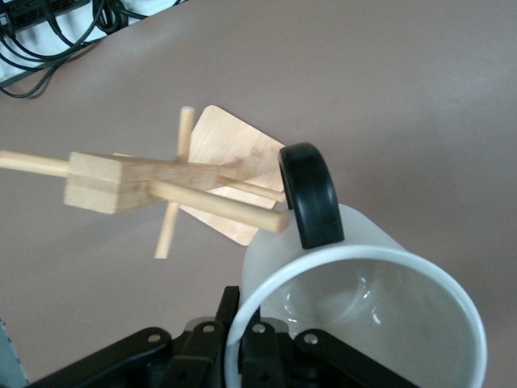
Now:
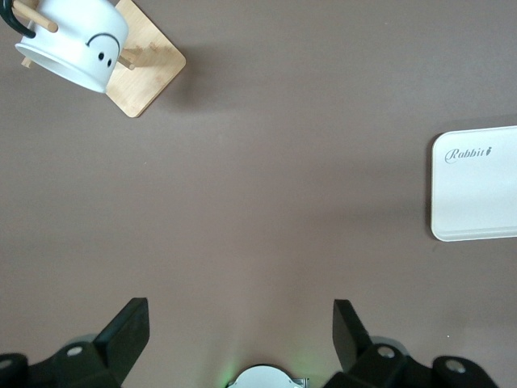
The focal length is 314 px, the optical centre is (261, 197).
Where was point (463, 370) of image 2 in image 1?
on the gripper
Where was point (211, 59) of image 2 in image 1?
[330, 146]
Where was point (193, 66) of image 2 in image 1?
hidden
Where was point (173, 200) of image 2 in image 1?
hidden
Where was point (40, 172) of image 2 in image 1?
hidden
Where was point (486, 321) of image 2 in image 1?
out of view
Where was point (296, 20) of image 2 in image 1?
[427, 69]
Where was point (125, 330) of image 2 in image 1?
on the gripper
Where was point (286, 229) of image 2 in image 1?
[487, 335]
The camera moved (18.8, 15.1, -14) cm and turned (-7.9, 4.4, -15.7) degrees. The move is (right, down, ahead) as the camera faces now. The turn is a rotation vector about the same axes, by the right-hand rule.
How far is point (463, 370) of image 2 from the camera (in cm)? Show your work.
Same point in image 1: it moves with the camera, so can't triangulate
Estimated depth ≈ 9.2 cm
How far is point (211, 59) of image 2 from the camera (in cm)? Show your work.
Same point in image 1: (330, 146)
Lens distortion: small
Corrected for the turn = (330, 146) rotated by (7.9, -4.4, 15.7) degrees = (324, 120)
Shift in x = 324 − 211 = 113 px
Pixels from centre = 324 − 261 = 63 px
Depth = (focal length × move right − pixels from centre × move ahead) ÷ shift = (314 × 18.8 − 63 × (-14)) ÷ 113 = (5903.2 − (-882)) ÷ 113 = 6785.2 ÷ 113 = 60.0 cm
